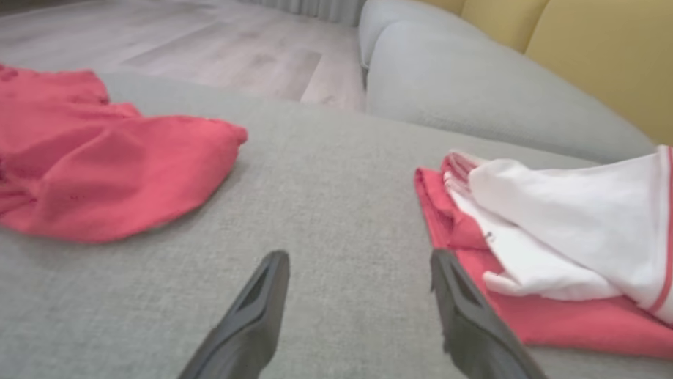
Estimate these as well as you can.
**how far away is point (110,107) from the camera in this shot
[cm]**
24.5 cm

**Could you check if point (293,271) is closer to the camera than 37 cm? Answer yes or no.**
Yes

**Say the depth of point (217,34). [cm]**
218.4 cm

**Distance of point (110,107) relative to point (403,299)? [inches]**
8.7 in

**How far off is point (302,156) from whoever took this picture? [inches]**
10.9 in

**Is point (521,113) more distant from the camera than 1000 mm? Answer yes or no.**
No

